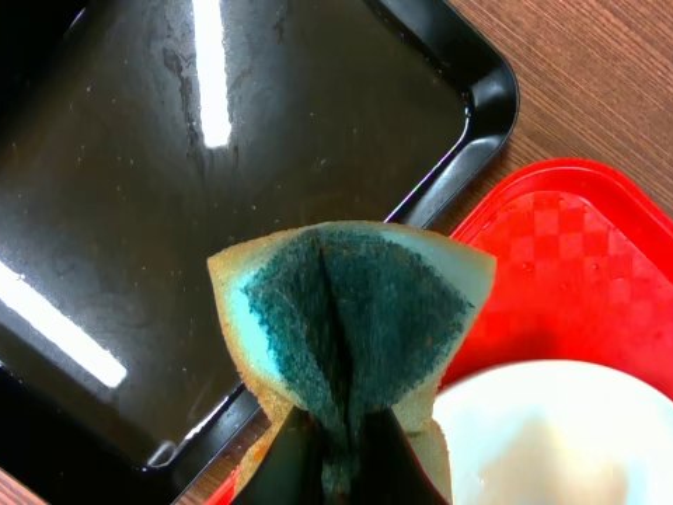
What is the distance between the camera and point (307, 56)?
0.21 meters

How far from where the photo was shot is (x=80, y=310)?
0.23m

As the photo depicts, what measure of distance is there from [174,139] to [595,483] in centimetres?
27.9

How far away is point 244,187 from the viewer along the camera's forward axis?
0.22 metres

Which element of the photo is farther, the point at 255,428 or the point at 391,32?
the point at 255,428

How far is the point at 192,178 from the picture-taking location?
21.8 cm

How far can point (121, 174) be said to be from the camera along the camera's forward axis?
8.60 inches

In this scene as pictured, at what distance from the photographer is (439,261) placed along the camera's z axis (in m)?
0.09

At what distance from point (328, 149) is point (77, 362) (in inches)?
6.53

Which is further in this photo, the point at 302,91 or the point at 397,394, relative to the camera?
the point at 302,91

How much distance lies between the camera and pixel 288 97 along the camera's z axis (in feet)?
0.70

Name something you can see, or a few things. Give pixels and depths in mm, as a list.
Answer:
- red tray (596, 267): 224 mm
- plate (568, 435): 234 mm

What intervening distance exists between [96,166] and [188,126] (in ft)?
0.16

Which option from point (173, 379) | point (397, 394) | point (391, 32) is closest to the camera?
point (397, 394)

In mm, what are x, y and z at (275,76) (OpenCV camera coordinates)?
(-28, -82, 211)

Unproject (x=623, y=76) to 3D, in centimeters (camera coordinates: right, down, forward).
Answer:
(13.7, -8.4, 21.3)

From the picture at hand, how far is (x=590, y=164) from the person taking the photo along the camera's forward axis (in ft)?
0.67

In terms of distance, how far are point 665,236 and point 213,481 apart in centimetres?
25.8
